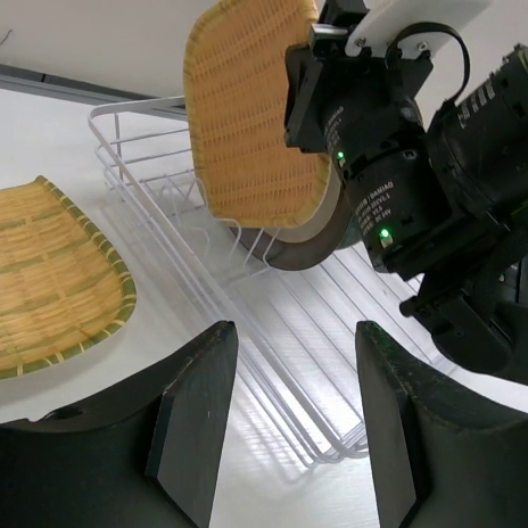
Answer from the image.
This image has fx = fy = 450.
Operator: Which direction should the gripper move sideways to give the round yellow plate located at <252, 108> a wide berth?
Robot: right
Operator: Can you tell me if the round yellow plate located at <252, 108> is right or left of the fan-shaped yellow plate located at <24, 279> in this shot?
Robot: right
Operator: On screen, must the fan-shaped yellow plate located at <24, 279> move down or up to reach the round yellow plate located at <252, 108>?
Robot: up
